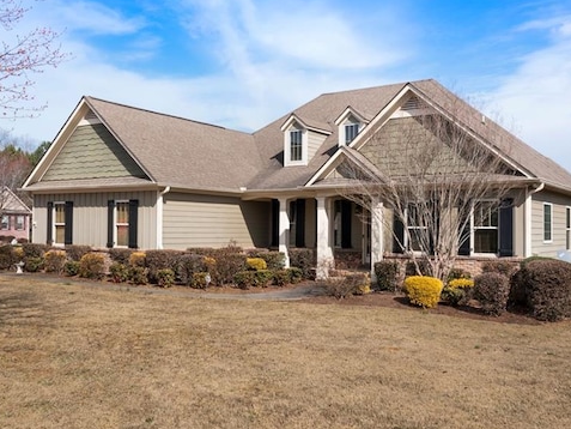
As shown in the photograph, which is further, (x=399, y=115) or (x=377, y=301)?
(x=399, y=115)

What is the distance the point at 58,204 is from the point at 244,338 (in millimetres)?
15535

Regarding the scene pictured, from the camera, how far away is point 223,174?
72.3 feet

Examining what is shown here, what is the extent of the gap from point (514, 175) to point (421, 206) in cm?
264

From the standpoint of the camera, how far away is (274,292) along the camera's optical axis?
16589 millimetres

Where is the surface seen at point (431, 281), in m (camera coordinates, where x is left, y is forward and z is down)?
(-3.57, 14.01, 1.63)

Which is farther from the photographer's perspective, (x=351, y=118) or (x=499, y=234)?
(x=351, y=118)

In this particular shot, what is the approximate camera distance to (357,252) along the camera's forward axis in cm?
2000

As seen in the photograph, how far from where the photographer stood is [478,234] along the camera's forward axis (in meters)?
16.4

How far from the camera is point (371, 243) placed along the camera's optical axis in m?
18.4

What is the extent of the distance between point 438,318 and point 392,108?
765 cm

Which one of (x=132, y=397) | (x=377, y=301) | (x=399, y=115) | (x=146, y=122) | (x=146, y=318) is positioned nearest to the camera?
(x=132, y=397)

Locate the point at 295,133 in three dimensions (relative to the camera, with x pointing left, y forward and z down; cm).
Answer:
(-37, 2235, -317)

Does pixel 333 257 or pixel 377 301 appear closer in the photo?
pixel 377 301

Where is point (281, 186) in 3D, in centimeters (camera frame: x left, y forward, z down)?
(14, 2075, -103)

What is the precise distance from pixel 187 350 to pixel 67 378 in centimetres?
203

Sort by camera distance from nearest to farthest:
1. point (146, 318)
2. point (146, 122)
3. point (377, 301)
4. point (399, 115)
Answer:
point (146, 318) → point (377, 301) → point (399, 115) → point (146, 122)

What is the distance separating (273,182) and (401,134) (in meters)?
5.68

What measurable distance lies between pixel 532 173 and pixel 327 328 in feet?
25.3

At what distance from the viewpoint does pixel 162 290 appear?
16.5 metres

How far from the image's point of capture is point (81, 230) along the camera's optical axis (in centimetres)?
2175

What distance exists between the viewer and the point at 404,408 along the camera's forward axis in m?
6.43

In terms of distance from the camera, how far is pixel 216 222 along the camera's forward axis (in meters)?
21.5
